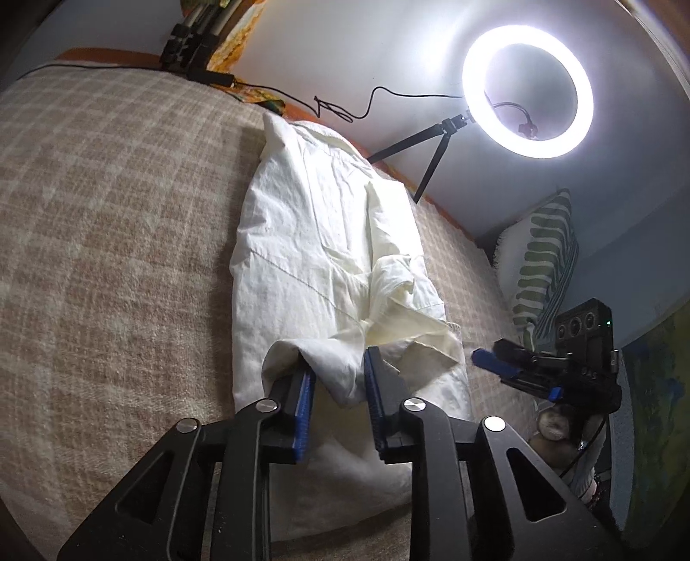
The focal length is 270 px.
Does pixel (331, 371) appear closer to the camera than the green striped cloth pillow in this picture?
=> Yes
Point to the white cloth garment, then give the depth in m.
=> (328, 276), 0.202 m
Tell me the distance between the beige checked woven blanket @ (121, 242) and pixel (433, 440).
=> Approximately 0.190 m.
